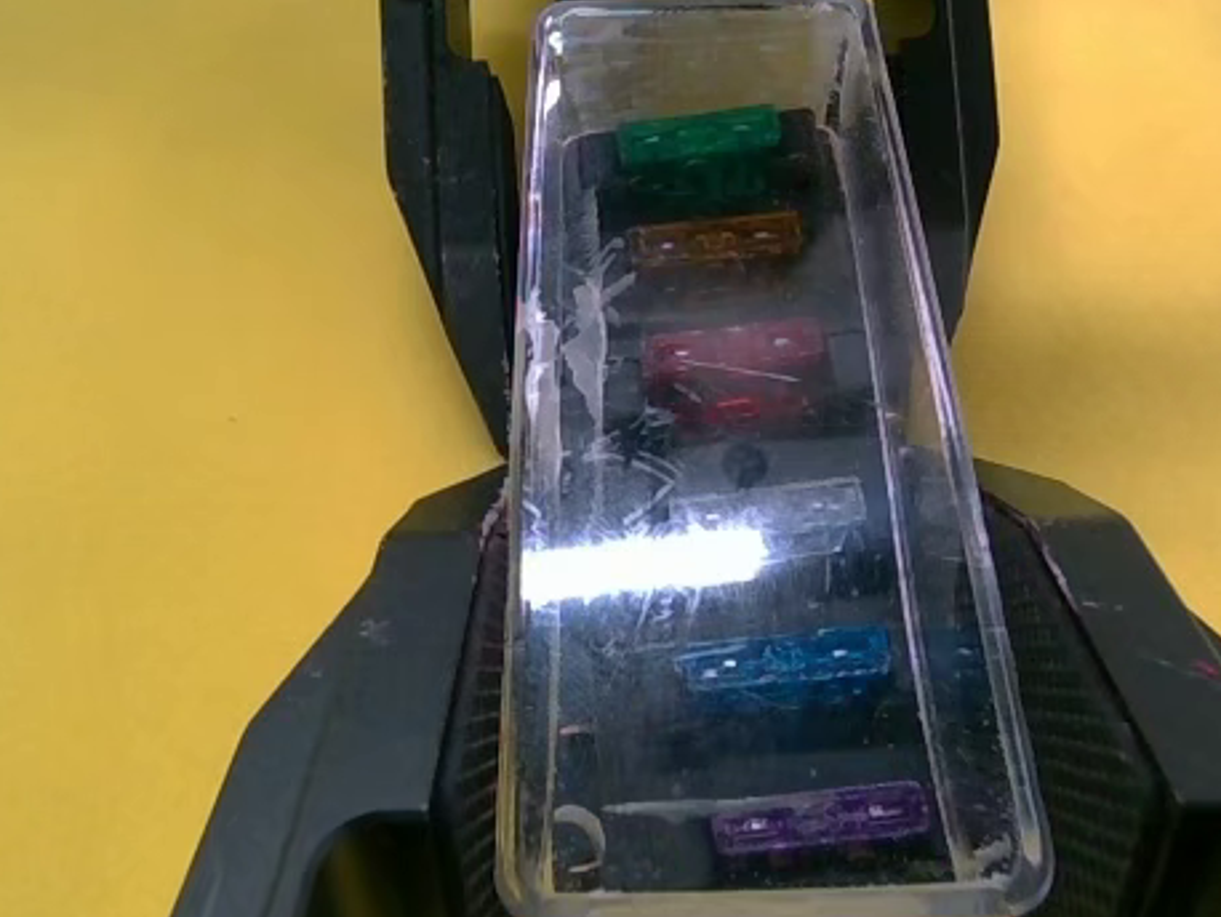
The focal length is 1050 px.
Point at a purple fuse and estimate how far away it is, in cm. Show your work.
Location: (873, 814)
Edge pixels: (712, 829), (930, 808)
Apparent span = √((930 - 712)² + (829 - 808)²) = 219 px
Physical span ≈ 1.5 cm
Depth = focal length × physical span / apparent span = 1050 × 1.5 / 219 = 7.2 cm
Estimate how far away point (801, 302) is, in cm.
10.3
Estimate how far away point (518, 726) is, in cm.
7.7
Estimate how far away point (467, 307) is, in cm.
12.7
